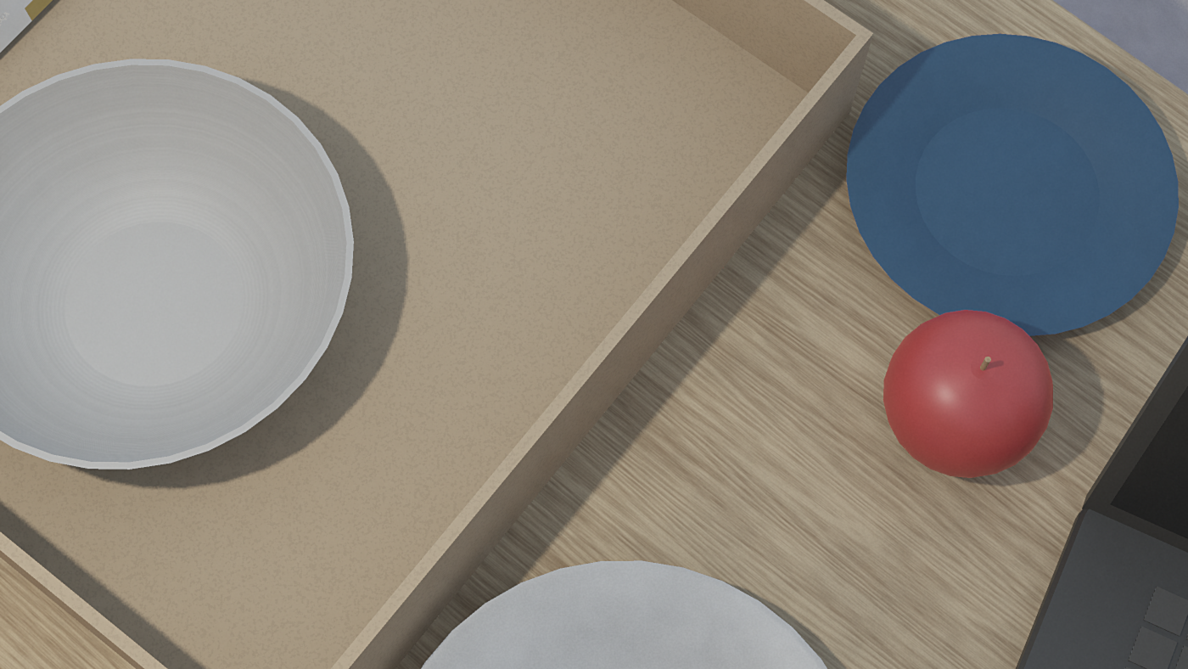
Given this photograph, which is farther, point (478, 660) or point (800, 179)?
point (800, 179)

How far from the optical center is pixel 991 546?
0.870 meters

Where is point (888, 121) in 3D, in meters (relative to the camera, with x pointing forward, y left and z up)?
(0.928, -0.136, 0.098)

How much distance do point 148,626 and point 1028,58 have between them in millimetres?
474

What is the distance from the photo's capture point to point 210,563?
33.81 inches

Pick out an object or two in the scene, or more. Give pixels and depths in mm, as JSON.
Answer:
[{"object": "plate", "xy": [1012, 182], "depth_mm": 927}]

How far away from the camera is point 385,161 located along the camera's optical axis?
0.927 metres

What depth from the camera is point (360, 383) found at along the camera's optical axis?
2.915 ft

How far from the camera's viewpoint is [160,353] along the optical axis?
0.888 m

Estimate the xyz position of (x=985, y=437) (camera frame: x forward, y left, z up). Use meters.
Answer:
(0.829, -0.161, -0.043)

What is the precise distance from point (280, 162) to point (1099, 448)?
0.383 meters

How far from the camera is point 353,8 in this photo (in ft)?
3.134

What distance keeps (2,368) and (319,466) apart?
14.2cm

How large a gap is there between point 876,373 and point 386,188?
0.781 feet

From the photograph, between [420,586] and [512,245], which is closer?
[420,586]

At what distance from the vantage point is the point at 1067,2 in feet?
4.492

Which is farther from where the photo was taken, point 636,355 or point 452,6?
point 452,6

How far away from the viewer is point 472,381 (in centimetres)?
89.0
